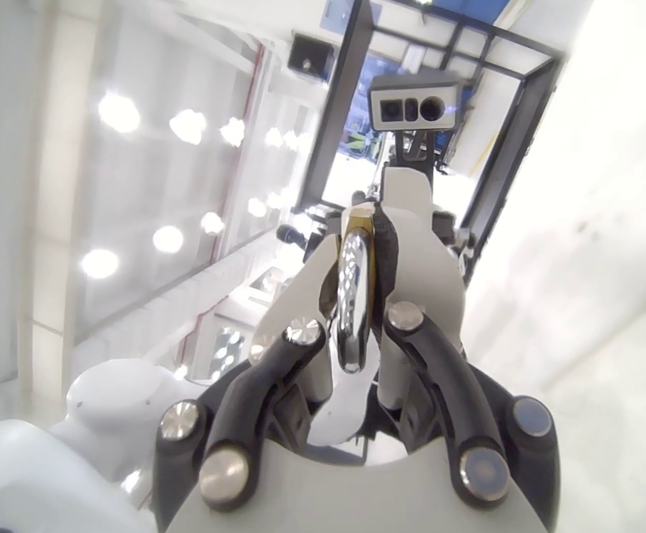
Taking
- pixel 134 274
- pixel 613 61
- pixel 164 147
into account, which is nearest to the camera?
pixel 613 61

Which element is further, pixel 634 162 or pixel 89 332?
pixel 89 332

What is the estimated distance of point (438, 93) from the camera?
0.225 meters

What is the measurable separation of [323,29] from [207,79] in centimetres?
187.2

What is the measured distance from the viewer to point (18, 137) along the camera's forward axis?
3128 mm

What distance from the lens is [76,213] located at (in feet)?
11.363

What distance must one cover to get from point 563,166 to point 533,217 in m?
0.068

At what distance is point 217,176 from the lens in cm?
537.7

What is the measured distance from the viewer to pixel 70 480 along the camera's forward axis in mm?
296

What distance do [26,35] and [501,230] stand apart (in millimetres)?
4105

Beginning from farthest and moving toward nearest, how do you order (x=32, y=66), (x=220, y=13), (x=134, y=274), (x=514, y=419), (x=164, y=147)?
(x=134, y=274) > (x=164, y=147) > (x=220, y=13) > (x=32, y=66) > (x=514, y=419)

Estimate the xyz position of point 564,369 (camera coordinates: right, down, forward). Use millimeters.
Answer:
(191, 83, 256)

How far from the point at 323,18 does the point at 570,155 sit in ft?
12.209

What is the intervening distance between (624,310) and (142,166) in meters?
4.774

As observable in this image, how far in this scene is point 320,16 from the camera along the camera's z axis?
3217mm

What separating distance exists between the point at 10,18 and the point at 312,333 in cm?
415.2

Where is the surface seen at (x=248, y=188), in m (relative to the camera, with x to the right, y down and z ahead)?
(-1.253, -1.297, 5.783)

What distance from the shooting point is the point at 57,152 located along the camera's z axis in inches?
128.23

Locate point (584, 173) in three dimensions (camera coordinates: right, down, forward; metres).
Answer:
(0.258, -0.092, 0.305)

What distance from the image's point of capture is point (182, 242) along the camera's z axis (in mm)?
5352

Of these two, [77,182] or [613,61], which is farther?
[77,182]

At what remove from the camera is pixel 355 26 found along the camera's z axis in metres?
1.067

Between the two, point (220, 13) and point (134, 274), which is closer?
point (220, 13)
